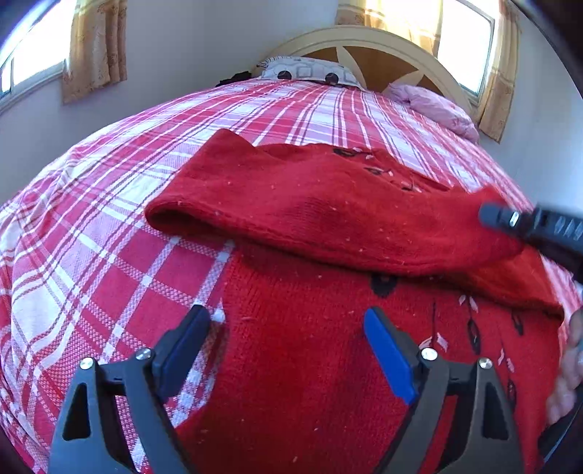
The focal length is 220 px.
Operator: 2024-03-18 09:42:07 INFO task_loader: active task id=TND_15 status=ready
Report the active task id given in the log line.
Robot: TND_15
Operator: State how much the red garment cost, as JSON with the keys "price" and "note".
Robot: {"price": null, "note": "The photo doesn't show what the garment cost, so I can't tell."}
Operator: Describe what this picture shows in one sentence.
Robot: A red garment lies partly folded on a checked bedspread in a bedroom, with black gripper parts in the foreground and a hand at the right edge.
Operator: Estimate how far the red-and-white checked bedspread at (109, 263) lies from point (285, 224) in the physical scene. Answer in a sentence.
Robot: A straight line from point (285, 224) to the red-and-white checked bedspread at (109, 263) would be 133 mm long.
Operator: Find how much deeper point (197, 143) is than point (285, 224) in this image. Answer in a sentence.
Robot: The camera's distance to point (197, 143) is greater than its distance to point (285, 224) by 132 mm.
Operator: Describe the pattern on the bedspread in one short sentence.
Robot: It has a checked pattern of crossing white lines on a red or pink background.
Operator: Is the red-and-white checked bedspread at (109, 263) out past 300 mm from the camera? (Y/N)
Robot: N
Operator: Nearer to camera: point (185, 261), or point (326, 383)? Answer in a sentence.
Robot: Between point (185, 261) and point (326, 383), the one closer to the camera is point (326, 383).
